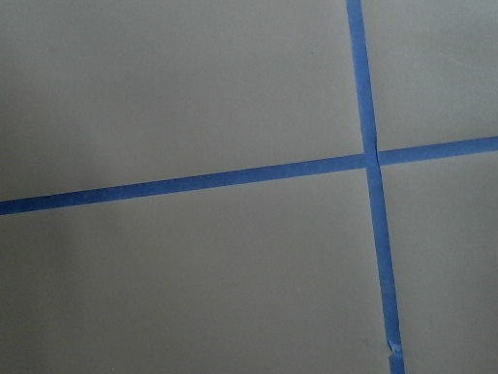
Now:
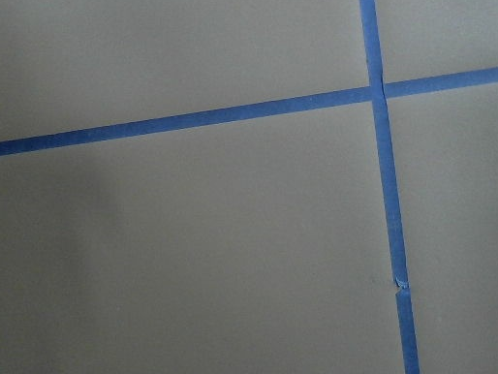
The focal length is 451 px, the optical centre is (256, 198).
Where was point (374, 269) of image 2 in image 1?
[368, 333]
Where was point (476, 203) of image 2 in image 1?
[467, 270]
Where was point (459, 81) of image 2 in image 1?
[452, 150]
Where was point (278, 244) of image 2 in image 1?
[273, 307]
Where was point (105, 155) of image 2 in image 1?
[101, 217]
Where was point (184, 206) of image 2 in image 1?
[180, 268]
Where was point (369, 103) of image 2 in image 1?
[363, 170]
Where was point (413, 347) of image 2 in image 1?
out of view
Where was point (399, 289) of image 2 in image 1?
[392, 352]
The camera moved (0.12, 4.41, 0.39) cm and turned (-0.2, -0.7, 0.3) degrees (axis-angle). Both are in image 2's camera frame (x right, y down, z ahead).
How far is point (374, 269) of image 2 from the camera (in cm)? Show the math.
Match in image 1: (368, 333)
Lens distortion: small
With the camera's turn undone = (368, 333) rotated by (0.2, 0.7, -0.3) degrees = (374, 331)
Parallax in y = 331 - 269 = 62 px
Pixels from centre = 331 - 198 = 133 px
Depth = (focal length * move down - pixels from centre * move ahead) / parallax = (451 * 4.41 - 133 * 0.39) / 62 = (1988.91 - 51.87) / 62 = 1937.04 / 62 = 31.2 cm
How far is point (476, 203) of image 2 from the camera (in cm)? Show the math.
Match in image 1: (467, 270)
Lens distortion: small
With the camera's turn undone = (467, 270) rotated by (0.2, 0.7, -0.3) degrees = (474, 268)
Parallax in y = 268 - 203 = 65 px
Pixels from centre = 268 - 198 = 70 px
Depth = (focal length * move down - pixels from centre * move ahead) / parallax = (451 * 4.41 - 70 * 0.39) / 65 = (1988.91 - 27.3) / 65 = 1961.61 / 65 = 30.2 cm
